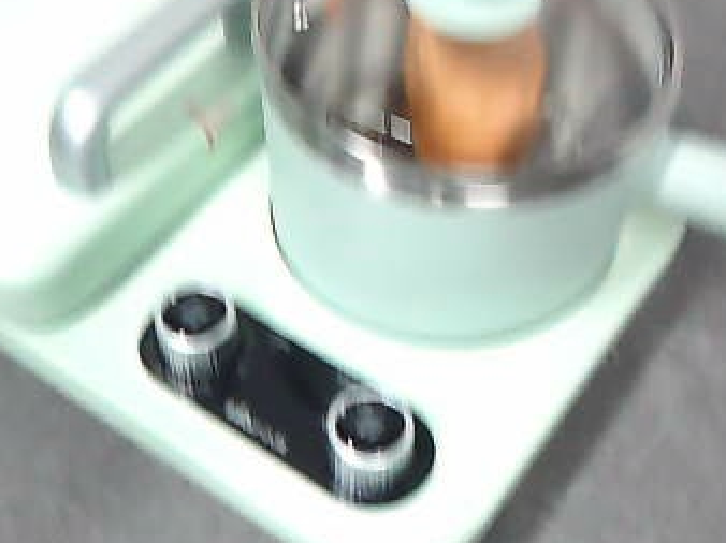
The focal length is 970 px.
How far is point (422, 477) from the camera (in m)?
0.366
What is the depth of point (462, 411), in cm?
38.1
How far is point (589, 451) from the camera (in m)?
0.434
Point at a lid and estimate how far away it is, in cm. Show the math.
Position in the image: (329, 1)
Edge pixels: (258, 49), (676, 56)
Apparent size = sqrt((676 - 258)^2 + (56 - 49)^2) = 418 px
Real size: about 15.3 cm
Distance from the camera = focal length * real size / apparent size = 970 * 15.3 / 418 = 35.5 cm
